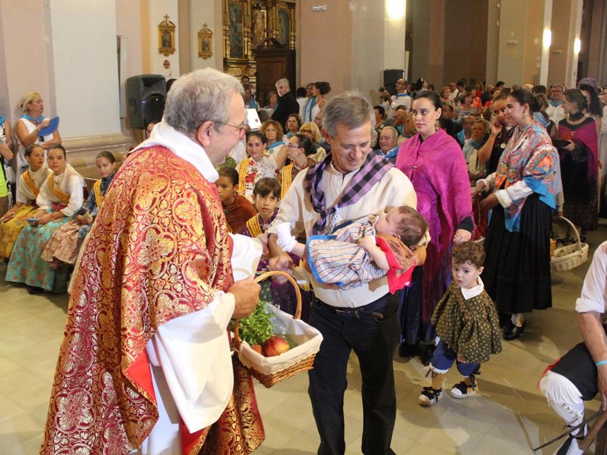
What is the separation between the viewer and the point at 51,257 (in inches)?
228

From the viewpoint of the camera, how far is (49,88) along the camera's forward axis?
7.74 meters

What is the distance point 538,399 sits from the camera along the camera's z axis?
3860mm

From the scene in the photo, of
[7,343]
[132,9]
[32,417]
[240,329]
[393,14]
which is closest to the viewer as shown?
[240,329]

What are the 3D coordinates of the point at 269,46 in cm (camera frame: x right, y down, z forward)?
(-91, -490, 1751)

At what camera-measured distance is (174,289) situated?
1.79 meters

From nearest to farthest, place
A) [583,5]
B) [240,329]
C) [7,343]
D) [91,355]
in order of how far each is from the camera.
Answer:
[91,355] → [240,329] → [7,343] → [583,5]

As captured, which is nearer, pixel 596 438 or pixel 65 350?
pixel 65 350

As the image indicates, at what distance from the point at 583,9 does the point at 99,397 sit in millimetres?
27501

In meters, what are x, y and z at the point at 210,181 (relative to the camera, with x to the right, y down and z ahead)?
(-0.29, -0.14, 2.03)

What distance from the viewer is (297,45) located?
40.2 ft

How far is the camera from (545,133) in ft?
14.0

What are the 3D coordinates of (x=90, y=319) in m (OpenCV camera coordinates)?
(-0.66, 0.29, 2.01)

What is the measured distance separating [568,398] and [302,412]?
4.85 ft

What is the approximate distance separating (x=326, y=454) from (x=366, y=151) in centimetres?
135

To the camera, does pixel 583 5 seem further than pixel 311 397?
Yes

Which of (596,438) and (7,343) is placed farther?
(7,343)

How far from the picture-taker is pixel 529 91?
4328 mm

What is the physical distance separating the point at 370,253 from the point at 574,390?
1.28 meters

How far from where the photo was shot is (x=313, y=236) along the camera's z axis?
2.58 metres

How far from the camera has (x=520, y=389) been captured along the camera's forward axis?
13.1 ft

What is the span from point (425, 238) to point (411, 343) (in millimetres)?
1875

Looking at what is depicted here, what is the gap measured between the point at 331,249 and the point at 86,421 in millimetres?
1035
